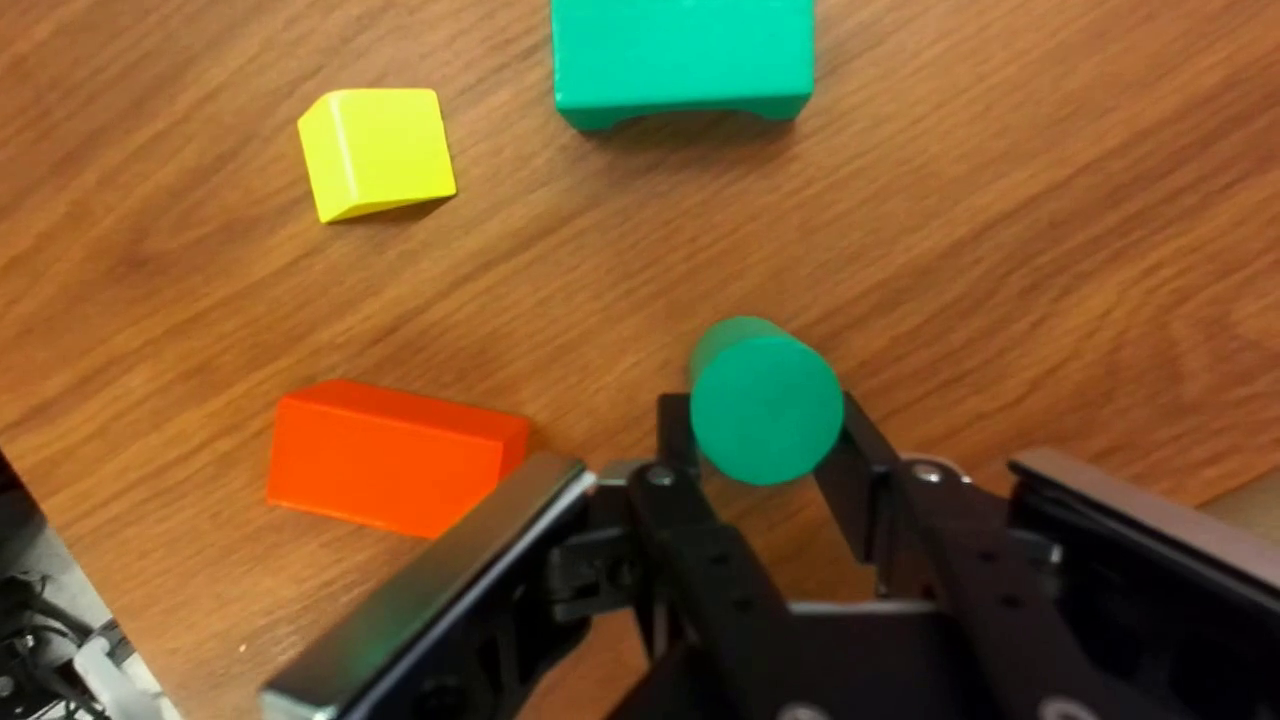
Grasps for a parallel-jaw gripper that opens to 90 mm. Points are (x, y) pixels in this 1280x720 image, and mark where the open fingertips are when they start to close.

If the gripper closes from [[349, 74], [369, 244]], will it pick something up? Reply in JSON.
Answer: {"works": true}

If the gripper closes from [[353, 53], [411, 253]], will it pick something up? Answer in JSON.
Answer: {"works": true}

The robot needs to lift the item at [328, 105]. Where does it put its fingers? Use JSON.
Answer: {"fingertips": [[344, 61], [396, 251]]}

